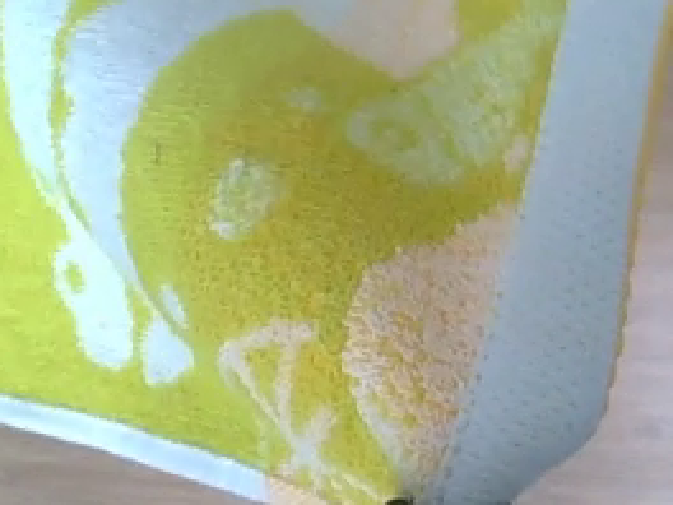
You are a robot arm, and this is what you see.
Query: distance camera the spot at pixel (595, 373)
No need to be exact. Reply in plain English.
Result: 14 centimeters.
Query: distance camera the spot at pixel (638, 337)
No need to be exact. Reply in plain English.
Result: 34 centimeters.
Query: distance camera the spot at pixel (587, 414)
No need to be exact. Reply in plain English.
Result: 14 centimeters.
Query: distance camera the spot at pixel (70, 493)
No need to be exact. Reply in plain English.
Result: 46 centimeters.
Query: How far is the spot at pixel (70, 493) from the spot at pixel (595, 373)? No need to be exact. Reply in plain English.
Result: Around 37 centimeters.
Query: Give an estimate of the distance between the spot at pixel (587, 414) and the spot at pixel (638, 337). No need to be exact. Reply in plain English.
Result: The distance is about 21 centimeters.
